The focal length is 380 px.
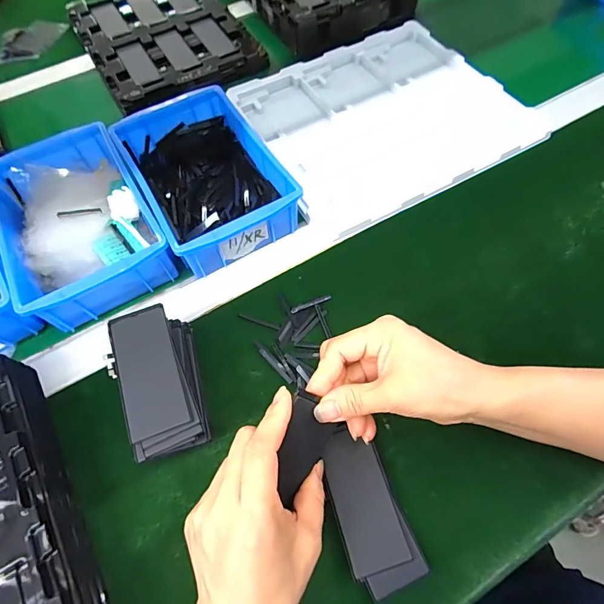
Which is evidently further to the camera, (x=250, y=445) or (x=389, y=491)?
(x=389, y=491)

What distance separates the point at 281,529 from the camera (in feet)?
0.708

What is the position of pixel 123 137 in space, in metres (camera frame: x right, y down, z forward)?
(-0.198, -0.182, 0.421)

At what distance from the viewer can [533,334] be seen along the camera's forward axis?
0.350m

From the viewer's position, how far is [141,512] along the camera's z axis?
0.295 meters

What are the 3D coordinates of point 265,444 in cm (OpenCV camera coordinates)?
(-2.1, 8.3, 22.1)

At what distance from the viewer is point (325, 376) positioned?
259mm

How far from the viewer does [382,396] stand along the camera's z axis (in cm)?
24.1

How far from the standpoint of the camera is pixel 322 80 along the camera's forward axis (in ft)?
1.731

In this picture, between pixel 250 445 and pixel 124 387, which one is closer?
pixel 250 445

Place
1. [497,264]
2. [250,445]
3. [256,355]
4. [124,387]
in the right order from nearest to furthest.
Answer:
[250,445]
[124,387]
[256,355]
[497,264]

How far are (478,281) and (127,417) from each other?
33.8cm

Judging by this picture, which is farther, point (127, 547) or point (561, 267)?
point (561, 267)

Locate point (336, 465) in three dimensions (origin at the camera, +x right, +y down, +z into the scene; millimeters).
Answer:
(27, 127, 294)

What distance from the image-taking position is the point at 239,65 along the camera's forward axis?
0.537m

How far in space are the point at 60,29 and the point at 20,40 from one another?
0.062 metres

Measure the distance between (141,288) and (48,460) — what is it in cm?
16.4

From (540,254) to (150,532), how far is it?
1.432 feet

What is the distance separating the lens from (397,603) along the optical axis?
261 millimetres

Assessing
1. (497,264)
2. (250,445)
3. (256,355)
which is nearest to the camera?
(250,445)

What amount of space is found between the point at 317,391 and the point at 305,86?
445mm

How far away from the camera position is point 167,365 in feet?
0.938

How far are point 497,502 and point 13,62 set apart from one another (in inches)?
32.97
